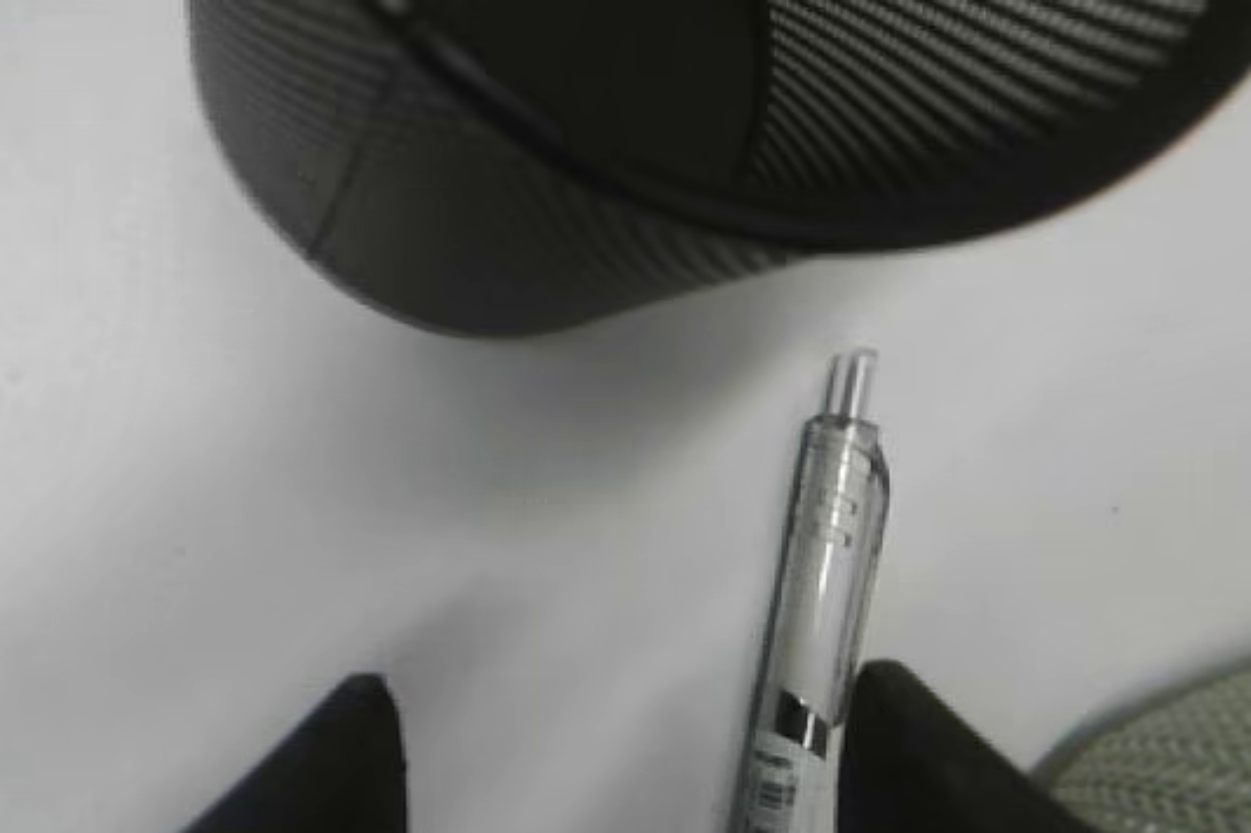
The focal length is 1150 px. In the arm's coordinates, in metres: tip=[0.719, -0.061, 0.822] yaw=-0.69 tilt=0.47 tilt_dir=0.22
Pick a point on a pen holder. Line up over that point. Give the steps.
Pen holder: at (498, 165)
Where the gripper would land: (532, 680)
Error right in the picture ≈ -0.023 m
Error up in the picture ≈ 0.050 m
Picture right, in the arm's axes = (cos(yaw), sin(yaw)) = (cos(-0.69), sin(-0.69)) = (0.771, -0.637)
Picture up, in the arm's axes = (-sin(yaw), cos(yaw)) = (0.637, 0.771)
Move = error right * picture right + error up * picture up = -0.023 * (0.771, -0.637) + 0.050 * (0.637, 0.771) = (0.014, 0.053) m
New position = tip + move = (0.719, -0.061) + (0.014, 0.053) = (0.733, -0.008) m
Length of the move = sqrt(0.014^2 + 0.053^2) = 0.055 m
Lined up before the move (within 0.02 m)? 0.055 >= 0.02, so no
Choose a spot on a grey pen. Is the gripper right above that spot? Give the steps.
Grey pen: at (836, 522)
Where the gripper would land: (532, 680)
Error right in the picture ≈ 0.047 m
Error up in the picture ≈ 0.022 m
Picture right, in the arm's axes = (cos(yaw), sin(yaw)) = (cos(-0.69), sin(-0.69)) = (0.771, -0.637)
Picture up, in the arm's axes = (-sin(yaw), cos(yaw)) = (0.637, 0.771)
Move = error right * picture right + error up * picture up = 0.047 * (0.771, -0.637) + 0.022 * (0.637, 0.771) = (0.050, -0.013) m
New position = tip + move = (0.719, -0.061) + (0.050, -0.013) = (0.769, -0.074) m
Length of the move = sqrt(0.050^2 + (-0.013)^2) = 0.052 m
Lined up (within 0.02 m)? 0.052 >= 0.02, so no
